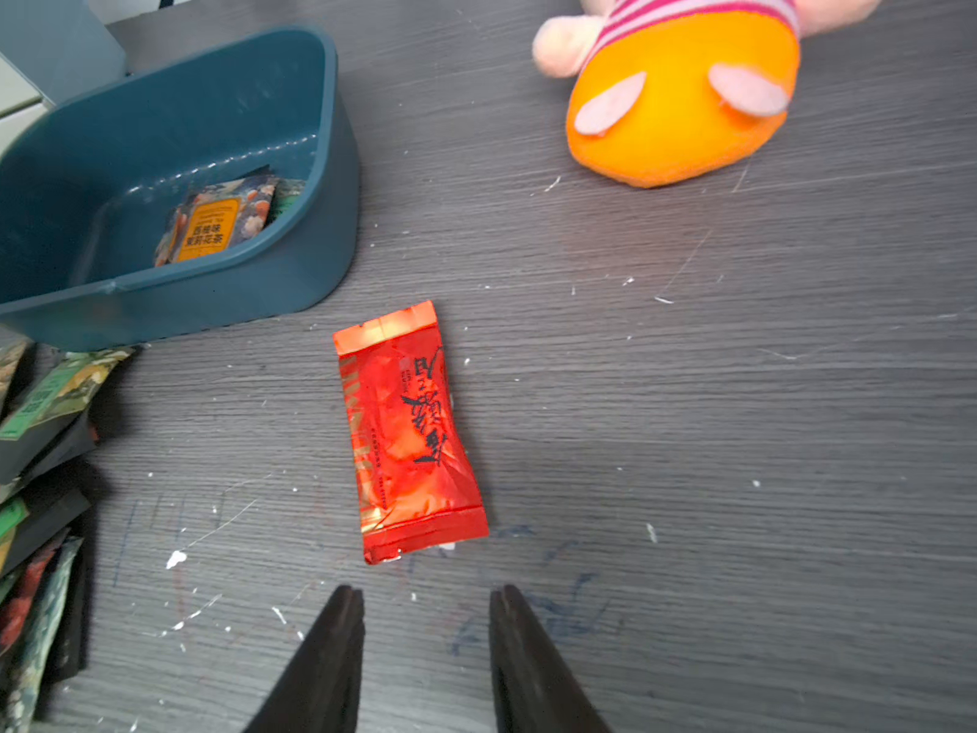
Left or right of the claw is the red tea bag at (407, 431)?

Left

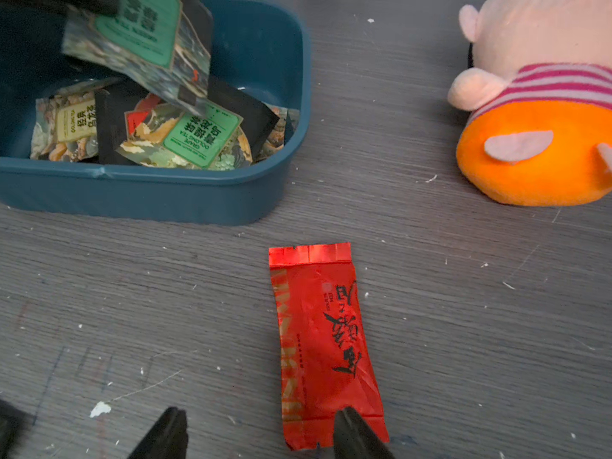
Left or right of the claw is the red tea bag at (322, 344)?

Right

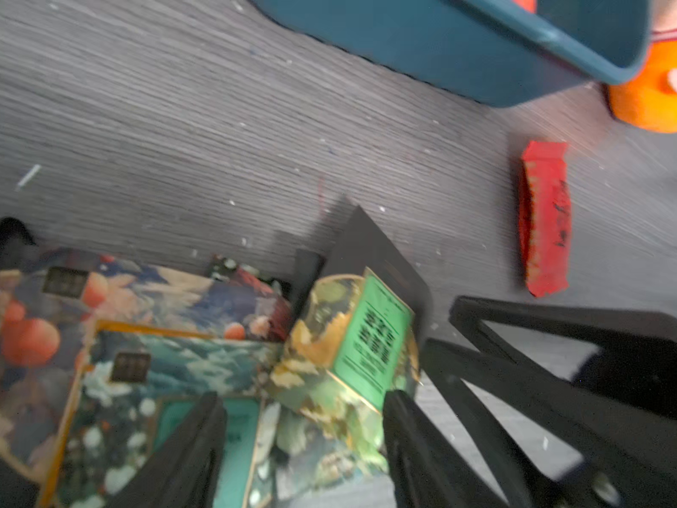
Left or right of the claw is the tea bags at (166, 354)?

Left

